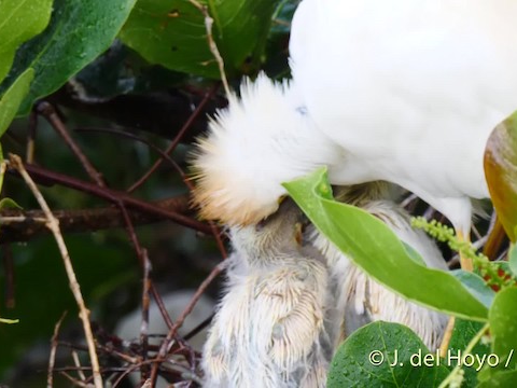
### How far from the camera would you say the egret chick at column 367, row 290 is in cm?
99.9

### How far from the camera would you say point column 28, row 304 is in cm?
136.8

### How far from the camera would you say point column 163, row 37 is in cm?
112.5

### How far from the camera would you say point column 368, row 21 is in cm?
94.4

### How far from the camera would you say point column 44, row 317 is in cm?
136.5

